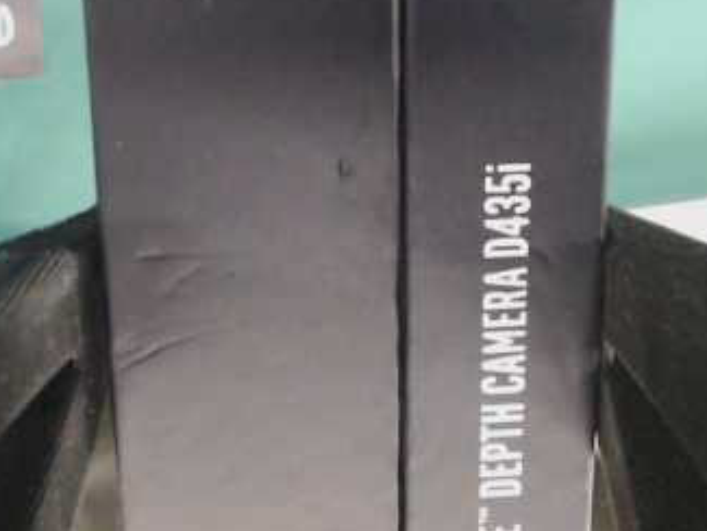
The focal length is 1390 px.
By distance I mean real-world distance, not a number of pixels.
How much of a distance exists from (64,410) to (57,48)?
0.29 m

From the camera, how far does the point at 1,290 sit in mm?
129

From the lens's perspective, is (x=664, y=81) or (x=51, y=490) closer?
(x=51, y=490)

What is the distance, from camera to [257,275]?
0.15 metres

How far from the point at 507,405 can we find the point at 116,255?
47 mm

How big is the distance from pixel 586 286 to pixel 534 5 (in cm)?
3.2

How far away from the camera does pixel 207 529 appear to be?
0.524ft

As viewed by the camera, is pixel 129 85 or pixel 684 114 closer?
pixel 129 85

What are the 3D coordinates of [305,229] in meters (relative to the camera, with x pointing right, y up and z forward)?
(-0.005, 0.004, 0.150)

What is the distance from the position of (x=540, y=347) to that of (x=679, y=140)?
375 mm

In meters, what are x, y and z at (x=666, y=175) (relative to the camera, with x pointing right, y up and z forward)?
(0.117, 0.034, 0.520)

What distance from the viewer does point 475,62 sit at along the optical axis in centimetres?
14.5

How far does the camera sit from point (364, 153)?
14.8cm

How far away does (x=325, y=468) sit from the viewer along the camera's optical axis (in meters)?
0.16

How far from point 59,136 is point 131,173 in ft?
0.99

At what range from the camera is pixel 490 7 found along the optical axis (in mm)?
144

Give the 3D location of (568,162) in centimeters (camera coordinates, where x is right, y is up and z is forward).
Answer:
(2.3, 1.1, 14.9)

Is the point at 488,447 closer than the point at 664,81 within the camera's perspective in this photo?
Yes

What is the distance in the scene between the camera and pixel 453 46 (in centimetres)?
14.5

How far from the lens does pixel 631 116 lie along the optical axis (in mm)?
500
